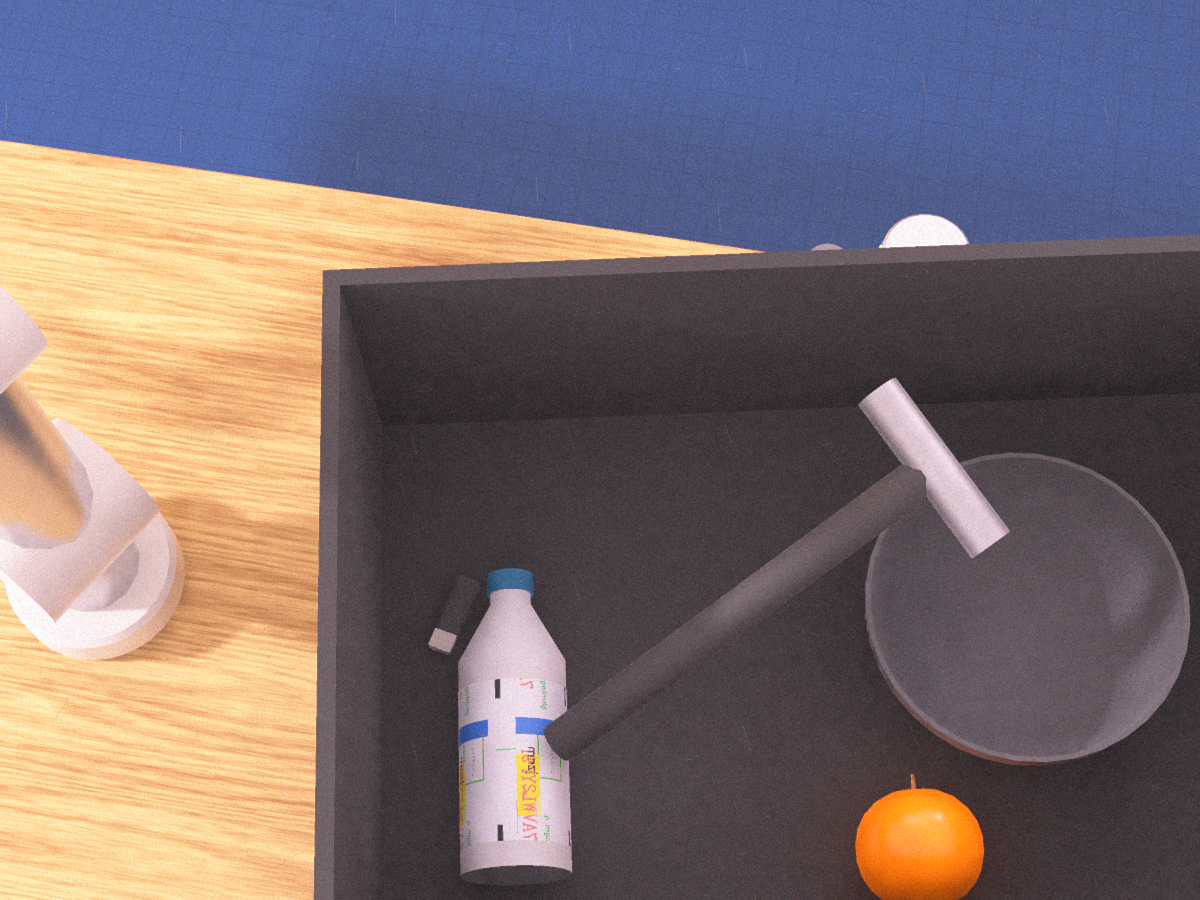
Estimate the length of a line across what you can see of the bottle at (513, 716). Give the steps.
True size ≈ 19.8 cm
Edge pixels: (511, 568), (516, 884)
Size in pixels = √((516 − 511)² + (884 − 568)²) = 316 px
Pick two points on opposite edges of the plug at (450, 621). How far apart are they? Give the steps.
True size ≈ 5.2 cm
Edge pixels: (438, 651), (470, 578)
Size in pixels = √((470 − 438)² + (651 − 578)²) = 80 px
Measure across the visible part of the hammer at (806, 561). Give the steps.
True size ≈ 30.0 cm
Edge pixels: (553, 750), (951, 453)
Size in pixels = √((951 − 553)² + (750 − 453)²) = 497 px
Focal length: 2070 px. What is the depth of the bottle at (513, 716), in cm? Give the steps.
Depth = focal length × true size / size in pixels = 2070 × 19.8 / 316 = 129.7 cm
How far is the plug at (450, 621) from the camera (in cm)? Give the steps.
Depth = focal length × true size / size in pixels = 2070 × 5.2 / 80 = 134.6 cm
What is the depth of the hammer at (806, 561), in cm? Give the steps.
Depth = focal length × true size / size in pixels = 2070 × 30.0 / 497 = 124.9 cm
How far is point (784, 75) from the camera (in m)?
2.21
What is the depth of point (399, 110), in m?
2.21
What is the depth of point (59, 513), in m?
1.20
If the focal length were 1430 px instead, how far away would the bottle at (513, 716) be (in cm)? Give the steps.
Depth = focal length × true size / size in pixels = 1430 × 19.8 / 316 = 89.6 cm
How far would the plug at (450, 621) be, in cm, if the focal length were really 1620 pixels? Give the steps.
Depth = focal length × true size / size in pixels = 1620 × 5.2 / 80 = 105.3 cm
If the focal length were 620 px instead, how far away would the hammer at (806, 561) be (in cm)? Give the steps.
Depth = focal length × true size / size in pixels = 620 × 30.0 / 497 = 37.4 cm
